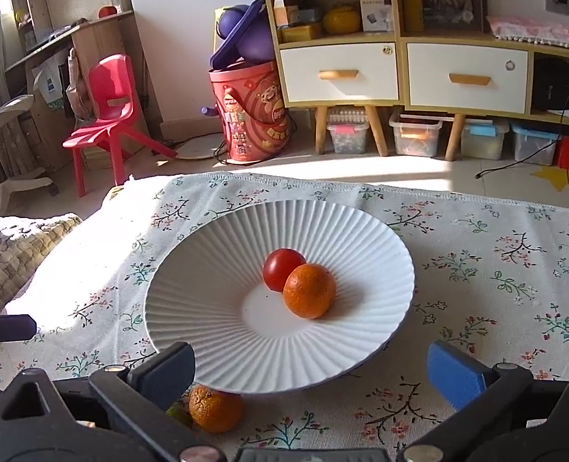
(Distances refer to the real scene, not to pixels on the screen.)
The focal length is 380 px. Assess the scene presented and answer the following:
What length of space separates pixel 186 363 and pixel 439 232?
1.030ft

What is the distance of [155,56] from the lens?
1.57 m

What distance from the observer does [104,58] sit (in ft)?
4.86

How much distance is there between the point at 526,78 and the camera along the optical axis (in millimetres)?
866

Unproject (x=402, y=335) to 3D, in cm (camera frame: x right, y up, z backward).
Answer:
(8.9, -7.9, -27.0)

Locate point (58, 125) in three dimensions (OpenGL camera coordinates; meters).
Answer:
(-1.251, 0.599, -1.767)

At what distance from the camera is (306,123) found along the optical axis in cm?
135.9

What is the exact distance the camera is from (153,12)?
1.43 m

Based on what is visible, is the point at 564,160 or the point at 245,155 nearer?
the point at 564,160

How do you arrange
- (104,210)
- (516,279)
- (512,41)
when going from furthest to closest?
(512,41), (104,210), (516,279)

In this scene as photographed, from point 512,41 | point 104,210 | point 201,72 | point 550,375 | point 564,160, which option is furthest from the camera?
point 201,72

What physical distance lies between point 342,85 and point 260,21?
0.36 meters

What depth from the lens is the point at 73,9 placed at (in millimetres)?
1625

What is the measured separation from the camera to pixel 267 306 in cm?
31.4

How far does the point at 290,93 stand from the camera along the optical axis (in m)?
1.19

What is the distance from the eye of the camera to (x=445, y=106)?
1027mm

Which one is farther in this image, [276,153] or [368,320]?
[276,153]

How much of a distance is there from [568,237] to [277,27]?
1041 mm

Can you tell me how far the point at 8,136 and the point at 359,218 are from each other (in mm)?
2070

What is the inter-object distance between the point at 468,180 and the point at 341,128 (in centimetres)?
45.5

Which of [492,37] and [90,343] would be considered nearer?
[90,343]

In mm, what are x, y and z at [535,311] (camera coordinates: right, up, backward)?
(206, -64, -259)

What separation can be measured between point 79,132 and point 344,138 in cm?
106.9
